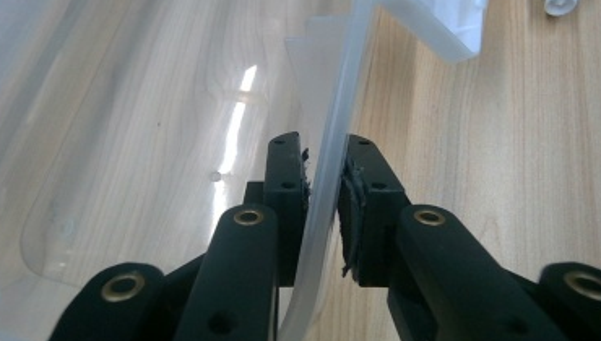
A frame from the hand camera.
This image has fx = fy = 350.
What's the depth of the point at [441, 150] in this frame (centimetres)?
I'd say 17.8 cm.
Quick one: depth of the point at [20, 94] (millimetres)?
Maybe 234 mm.
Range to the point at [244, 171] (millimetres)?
Depth: 190 mm.
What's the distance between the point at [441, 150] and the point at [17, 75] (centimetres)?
Roughly 28.2 cm.
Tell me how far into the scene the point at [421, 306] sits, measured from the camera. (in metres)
Maybe 0.071 m.
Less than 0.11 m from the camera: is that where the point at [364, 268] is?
yes
